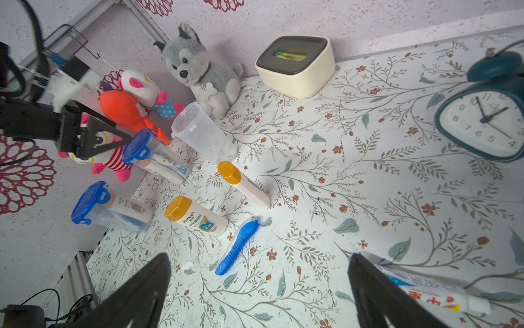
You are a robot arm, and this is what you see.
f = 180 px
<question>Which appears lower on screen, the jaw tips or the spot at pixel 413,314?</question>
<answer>the spot at pixel 413,314</answer>
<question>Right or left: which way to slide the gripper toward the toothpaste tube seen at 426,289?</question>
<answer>right</answer>
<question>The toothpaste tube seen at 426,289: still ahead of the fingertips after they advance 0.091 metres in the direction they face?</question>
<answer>no</answer>
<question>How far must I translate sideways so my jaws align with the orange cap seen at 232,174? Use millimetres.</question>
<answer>41 millimetres to the left</answer>
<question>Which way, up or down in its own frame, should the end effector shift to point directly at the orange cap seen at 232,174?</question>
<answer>down</answer>
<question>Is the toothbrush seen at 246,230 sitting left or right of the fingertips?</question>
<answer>left</answer>
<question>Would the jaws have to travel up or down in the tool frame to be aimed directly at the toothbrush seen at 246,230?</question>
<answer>down</answer>
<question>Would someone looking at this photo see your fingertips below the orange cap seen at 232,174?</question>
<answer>yes</answer>
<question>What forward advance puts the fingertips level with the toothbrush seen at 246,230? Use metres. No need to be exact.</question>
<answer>approximately 0.17 metres</answer>
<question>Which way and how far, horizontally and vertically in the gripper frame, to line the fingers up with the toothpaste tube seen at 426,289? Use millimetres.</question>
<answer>171 millimetres to the right / 108 millimetres down</answer>
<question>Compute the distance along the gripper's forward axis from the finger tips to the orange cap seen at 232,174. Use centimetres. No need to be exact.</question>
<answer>approximately 16 centimetres</answer>
